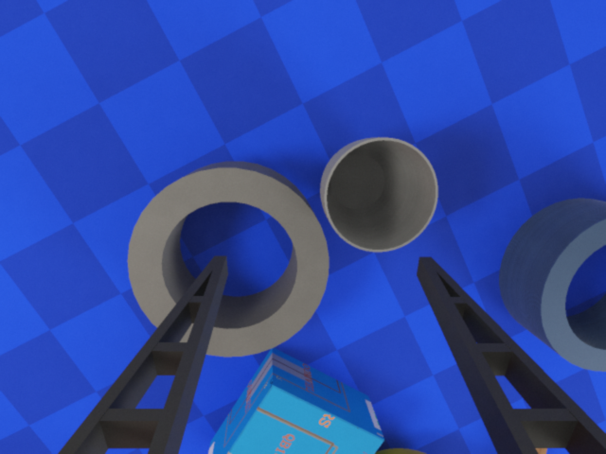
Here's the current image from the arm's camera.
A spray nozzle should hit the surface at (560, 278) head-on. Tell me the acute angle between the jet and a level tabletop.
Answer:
roughly 90 deg
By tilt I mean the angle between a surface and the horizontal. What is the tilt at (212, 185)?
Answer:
roughly 0 deg
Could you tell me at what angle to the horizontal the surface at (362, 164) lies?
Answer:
roughly 0 deg
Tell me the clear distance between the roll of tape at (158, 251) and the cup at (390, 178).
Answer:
roughly 0.5 centimetres
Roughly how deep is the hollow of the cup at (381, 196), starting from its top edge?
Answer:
roughly 6.0 centimetres
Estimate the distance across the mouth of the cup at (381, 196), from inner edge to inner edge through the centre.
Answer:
roughly 5.8 centimetres
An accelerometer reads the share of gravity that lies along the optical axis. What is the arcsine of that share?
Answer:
roughly 76 deg
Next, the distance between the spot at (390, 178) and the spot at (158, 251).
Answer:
roughly 15.1 centimetres
